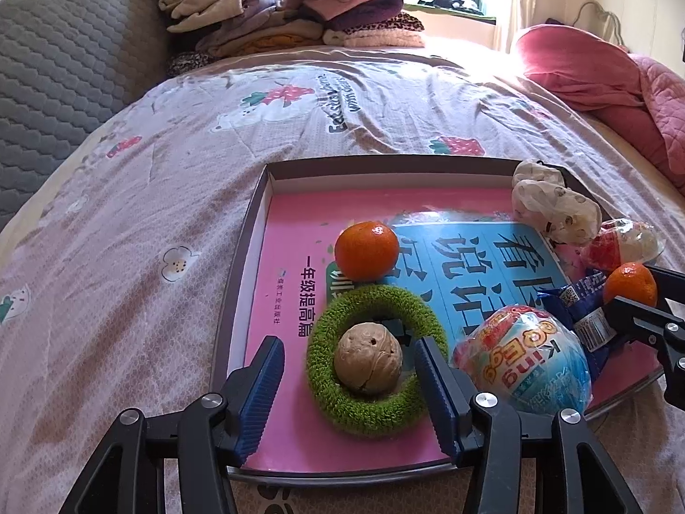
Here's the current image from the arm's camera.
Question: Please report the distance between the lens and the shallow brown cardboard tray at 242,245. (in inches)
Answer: 6.9 in.

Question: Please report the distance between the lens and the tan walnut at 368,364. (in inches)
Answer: 4.8 in.

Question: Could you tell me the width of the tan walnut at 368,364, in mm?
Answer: Somewhere near 31 mm.

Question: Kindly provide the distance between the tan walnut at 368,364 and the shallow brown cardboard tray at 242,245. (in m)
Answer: roughly 0.107 m

